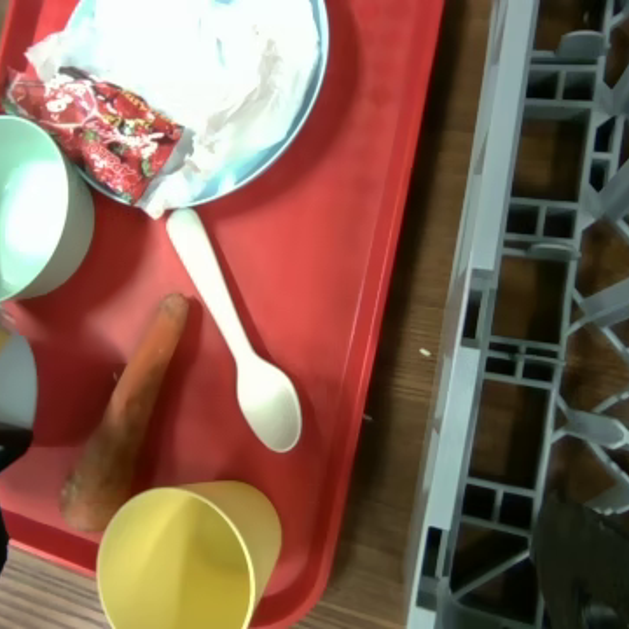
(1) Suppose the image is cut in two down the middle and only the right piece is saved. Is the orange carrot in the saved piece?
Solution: No.
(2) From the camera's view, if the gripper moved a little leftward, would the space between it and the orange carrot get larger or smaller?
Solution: Smaller.
